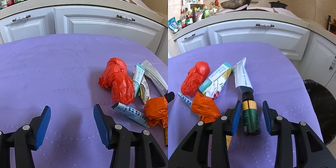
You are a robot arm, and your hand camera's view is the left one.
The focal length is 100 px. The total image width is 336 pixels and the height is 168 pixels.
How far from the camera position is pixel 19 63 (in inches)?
8.25

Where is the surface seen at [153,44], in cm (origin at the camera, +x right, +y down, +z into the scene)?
(54.6, -29.6, 59.4)

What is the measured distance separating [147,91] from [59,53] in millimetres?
220

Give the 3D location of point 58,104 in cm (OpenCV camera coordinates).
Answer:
(-3.9, 3.1, 15.0)

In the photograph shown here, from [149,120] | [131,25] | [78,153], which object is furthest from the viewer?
[131,25]

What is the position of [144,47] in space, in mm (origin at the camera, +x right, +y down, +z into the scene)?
(259, -150, 341)

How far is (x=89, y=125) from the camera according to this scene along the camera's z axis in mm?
131

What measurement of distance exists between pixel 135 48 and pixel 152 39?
1.517 feet

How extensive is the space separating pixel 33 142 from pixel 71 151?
6.5 centimetres

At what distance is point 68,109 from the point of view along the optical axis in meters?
0.15

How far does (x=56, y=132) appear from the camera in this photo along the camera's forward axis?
11.9 cm

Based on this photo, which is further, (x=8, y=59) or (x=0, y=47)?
(x=0, y=47)

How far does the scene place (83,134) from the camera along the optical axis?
121 millimetres

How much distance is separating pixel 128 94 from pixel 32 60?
22.1 cm

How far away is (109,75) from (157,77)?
0.399 feet

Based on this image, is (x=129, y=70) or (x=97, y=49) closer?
(x=129, y=70)

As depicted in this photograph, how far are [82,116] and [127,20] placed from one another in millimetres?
586

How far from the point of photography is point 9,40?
472 mm

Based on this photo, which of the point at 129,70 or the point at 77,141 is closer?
the point at 77,141

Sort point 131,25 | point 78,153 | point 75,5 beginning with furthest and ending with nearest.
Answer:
point 131,25, point 75,5, point 78,153

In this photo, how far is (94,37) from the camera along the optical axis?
1.048 ft

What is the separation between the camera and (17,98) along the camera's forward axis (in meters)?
0.15

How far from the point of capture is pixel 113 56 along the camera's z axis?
0.826 feet
